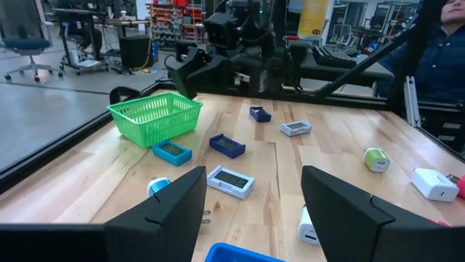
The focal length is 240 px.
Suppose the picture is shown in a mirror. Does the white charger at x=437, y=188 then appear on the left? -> yes
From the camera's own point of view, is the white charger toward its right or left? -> right
